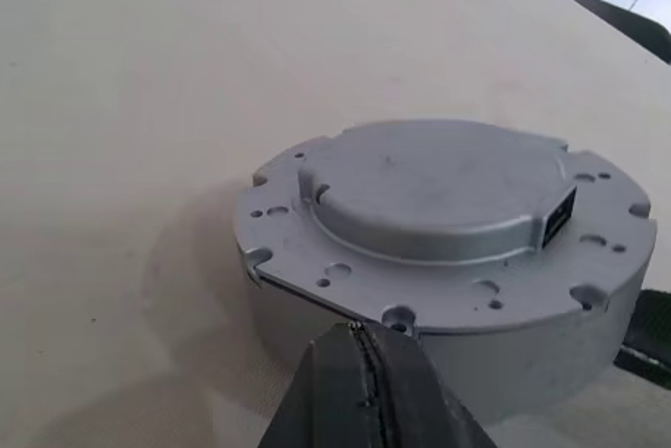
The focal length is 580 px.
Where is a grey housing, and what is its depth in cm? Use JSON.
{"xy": [494, 244], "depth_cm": 12.1}
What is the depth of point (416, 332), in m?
0.11
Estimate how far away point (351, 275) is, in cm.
11.9
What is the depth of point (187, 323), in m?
0.14
